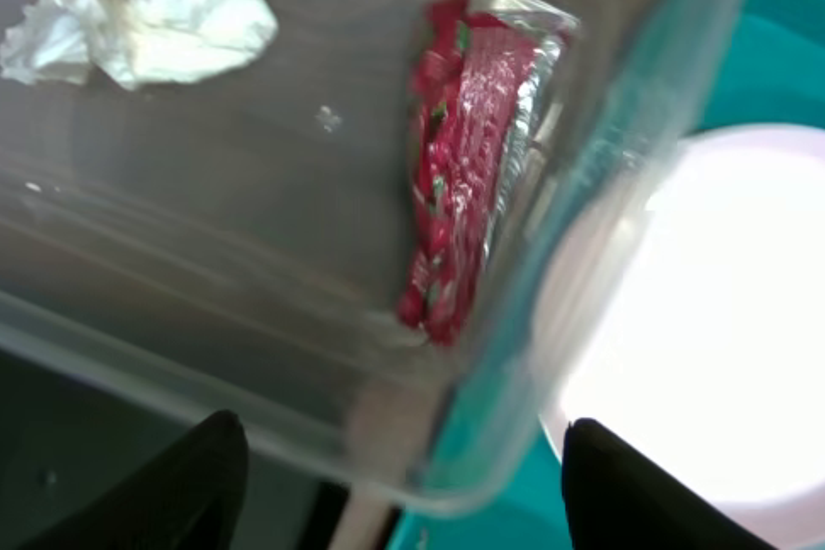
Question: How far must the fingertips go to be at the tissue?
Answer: 17 cm

